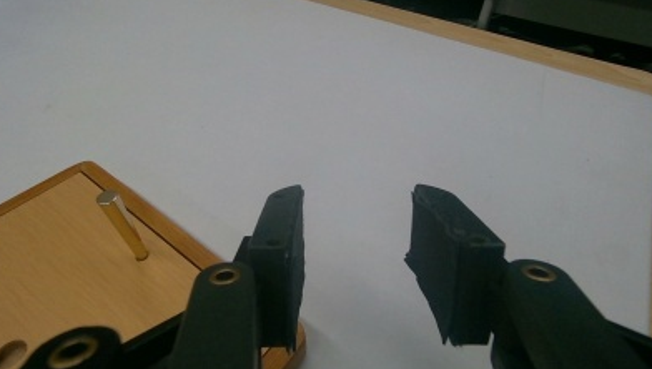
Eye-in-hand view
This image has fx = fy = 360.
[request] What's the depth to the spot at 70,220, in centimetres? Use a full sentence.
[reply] In this image, the depth of the spot at 70,220 is roughly 18.2 cm.
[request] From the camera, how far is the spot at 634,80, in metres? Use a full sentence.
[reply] The estimated depth of the spot at 634,80 from the camera is 0.356 m.
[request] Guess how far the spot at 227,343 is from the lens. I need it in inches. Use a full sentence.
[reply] The camera sees the spot at 227,343 at a depth of 2.1 in.
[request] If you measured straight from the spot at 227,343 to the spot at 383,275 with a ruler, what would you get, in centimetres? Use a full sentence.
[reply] As the crow flies, the spot at 227,343 to the spot at 383,275 is 14.7 cm.
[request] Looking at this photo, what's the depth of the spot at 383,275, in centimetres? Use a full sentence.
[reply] Relative to the camera, the spot at 383,275 sits at a depth of 19.1 cm.
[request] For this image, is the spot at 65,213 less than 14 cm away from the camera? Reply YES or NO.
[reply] NO
